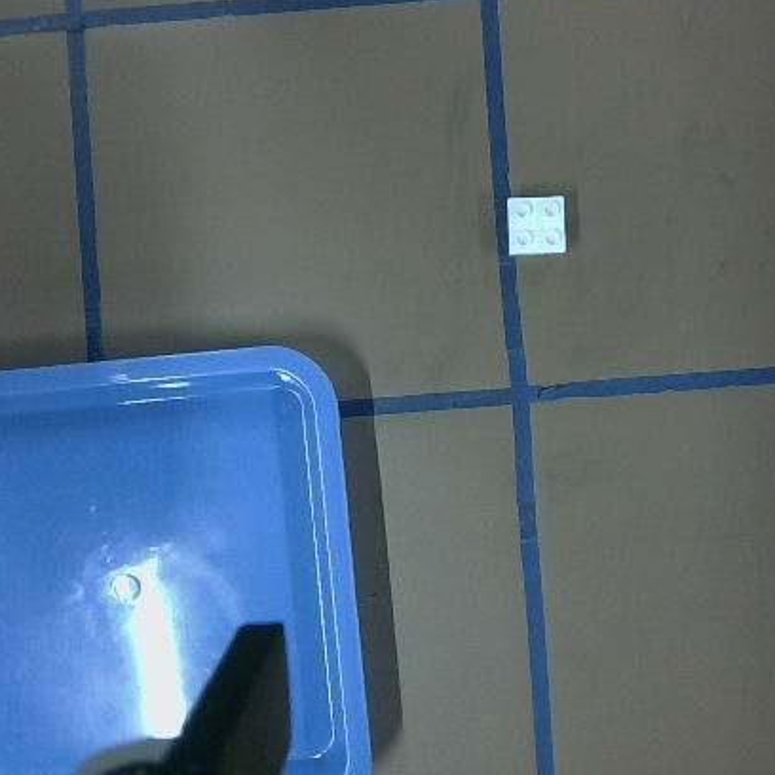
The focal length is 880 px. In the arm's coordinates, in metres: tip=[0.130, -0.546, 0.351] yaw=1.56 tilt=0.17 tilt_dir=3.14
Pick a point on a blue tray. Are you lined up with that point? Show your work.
Blue tray: pixel (86, 523)
Where the gripper would land: (514, 460)
Error right in the picture ≈ -0.251 m
Error up in the picture ≈ -0.030 m
Picture right, in the arm's axes = (cos(yaw), sin(yaw)) = (cos(1.56), sin(1.56)) = (0.011, 1.000)
Picture up, in the arm's axes = (-sin(yaw), cos(yaw)) = (-1.000, 0.011)
Move = error right × picture right + error up × picture up = -0.251 × (0.011, 1.000) + (-0.030) × (-1.000, 0.011) = (0.027, -0.251) m
Target = tip + move = (0.130, -0.546) + (0.027, -0.251) = (0.157, -0.797) m
Distance to move = √(0.027² + (-0.251)²) = 0.252 m
Lined up (within 0.02 m)? 0.252 ≥ 0.02, so no
